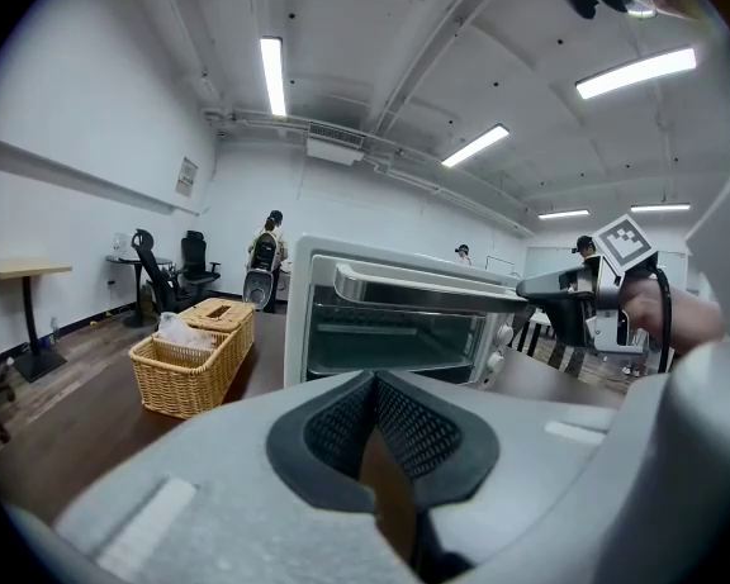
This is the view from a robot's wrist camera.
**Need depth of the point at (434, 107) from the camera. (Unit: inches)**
Its depth is about 83.4 inches.

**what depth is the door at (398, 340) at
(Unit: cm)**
The camera is 43.6 centimeters from the door at (398, 340).

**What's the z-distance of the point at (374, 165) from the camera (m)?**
It's about 3.391 meters away.

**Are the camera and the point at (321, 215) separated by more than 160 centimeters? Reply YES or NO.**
YES.

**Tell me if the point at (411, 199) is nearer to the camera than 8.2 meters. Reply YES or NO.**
YES.

